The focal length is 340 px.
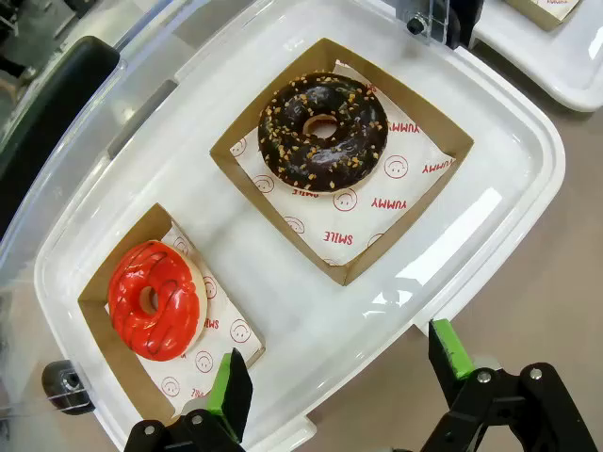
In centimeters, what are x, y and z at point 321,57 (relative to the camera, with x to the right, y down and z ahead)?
(2.2, -14.6, 25.9)

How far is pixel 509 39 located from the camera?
0.246 metres

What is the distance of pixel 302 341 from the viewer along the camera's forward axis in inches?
8.96

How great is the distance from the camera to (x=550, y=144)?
0.211 meters

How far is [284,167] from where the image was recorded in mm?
232

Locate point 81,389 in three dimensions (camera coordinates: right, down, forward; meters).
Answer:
(-0.181, 0.132, 0.229)

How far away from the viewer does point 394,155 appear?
0.810ft

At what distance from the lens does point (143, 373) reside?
9.61 inches

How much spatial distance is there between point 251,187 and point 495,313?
0.211 m

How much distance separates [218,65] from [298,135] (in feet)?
0.454

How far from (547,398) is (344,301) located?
0.167m

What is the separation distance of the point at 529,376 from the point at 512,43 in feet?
1.013

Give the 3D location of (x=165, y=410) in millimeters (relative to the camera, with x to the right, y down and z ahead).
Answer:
(-102, 139, 231)

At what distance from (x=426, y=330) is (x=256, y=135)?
0.191 m

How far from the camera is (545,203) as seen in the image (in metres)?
0.208

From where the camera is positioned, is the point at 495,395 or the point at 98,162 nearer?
the point at 495,395

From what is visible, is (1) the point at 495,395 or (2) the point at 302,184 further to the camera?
(2) the point at 302,184

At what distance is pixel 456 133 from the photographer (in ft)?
0.745

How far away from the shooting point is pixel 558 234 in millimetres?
232

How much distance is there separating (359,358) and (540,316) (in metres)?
0.156

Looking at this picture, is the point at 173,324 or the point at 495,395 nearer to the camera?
the point at 495,395
